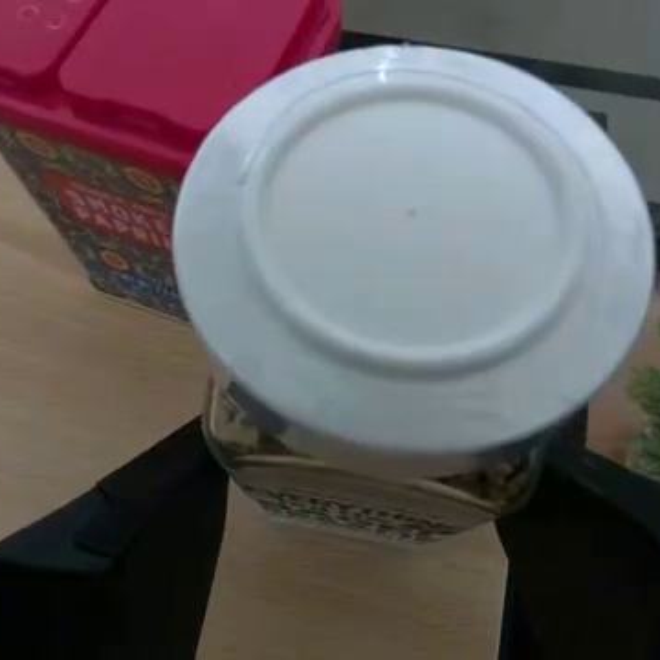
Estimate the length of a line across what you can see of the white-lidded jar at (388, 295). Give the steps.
Actual span ≈ 4.8 cm
Opposite edges: (196, 330), (653, 248)
Span in the image = sqrt((653 - 196)^2 + (330 - 248)^2) = 464 px
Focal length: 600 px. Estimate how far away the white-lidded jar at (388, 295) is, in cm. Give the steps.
Distance = focal length * actual span / span in the image = 600 * 4.8 / 464 = 6.2 cm
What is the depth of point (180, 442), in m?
0.09
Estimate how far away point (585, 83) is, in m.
1.43
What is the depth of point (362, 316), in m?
0.06
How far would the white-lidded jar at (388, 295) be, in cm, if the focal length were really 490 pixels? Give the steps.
Distance = focal length * actual span / span in the image = 490 * 4.8 / 464 = 5.1 cm
